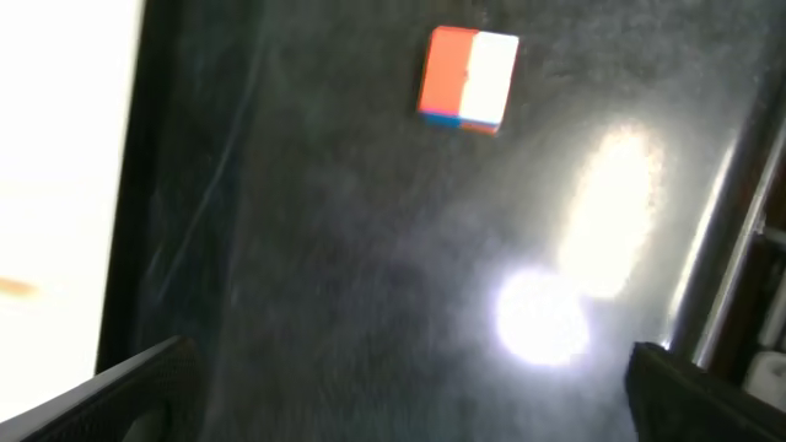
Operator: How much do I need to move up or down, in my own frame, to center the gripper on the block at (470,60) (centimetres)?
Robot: up: 4.4
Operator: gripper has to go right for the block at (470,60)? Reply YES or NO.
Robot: YES
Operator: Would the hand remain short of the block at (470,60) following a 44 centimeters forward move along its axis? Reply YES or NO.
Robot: NO
